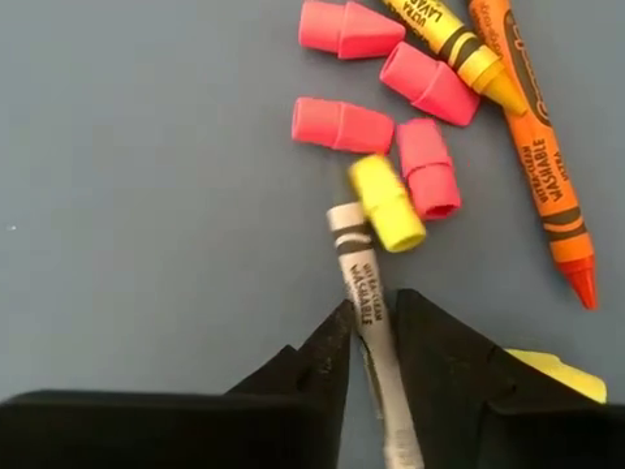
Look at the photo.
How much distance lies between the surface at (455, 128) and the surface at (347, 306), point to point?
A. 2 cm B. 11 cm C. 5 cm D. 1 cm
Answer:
C
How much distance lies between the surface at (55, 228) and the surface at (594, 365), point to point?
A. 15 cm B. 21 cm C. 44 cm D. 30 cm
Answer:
A
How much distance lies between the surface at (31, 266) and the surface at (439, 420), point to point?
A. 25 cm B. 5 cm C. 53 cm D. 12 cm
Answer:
D
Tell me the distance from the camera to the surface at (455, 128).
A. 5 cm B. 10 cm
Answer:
B
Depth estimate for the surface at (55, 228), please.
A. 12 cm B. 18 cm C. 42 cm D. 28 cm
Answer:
A
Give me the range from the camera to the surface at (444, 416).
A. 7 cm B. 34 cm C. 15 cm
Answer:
A
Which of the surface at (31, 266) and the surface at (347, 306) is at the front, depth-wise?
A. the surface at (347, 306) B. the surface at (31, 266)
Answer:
A
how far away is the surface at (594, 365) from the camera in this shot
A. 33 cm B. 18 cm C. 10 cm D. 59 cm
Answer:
C
